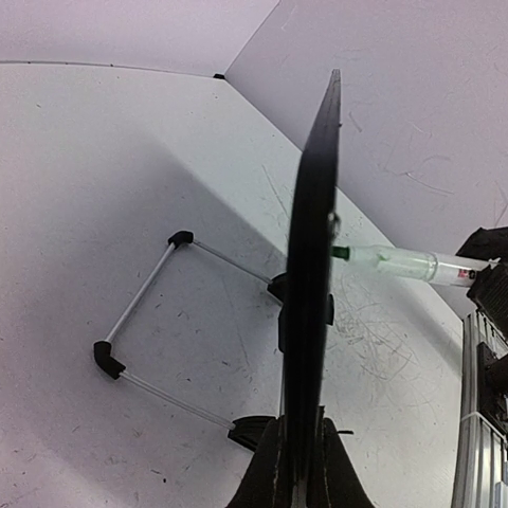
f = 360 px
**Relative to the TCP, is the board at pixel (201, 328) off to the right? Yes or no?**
no

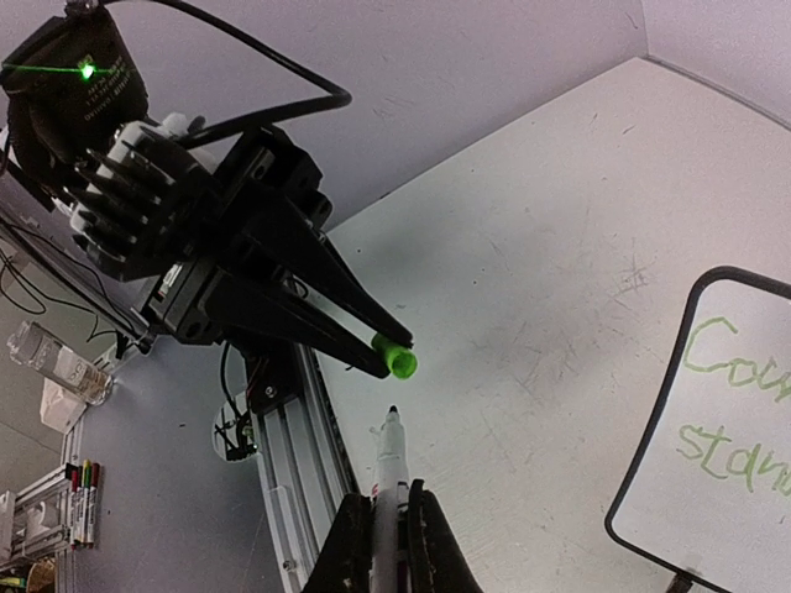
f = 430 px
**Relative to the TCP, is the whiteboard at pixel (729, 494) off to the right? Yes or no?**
yes

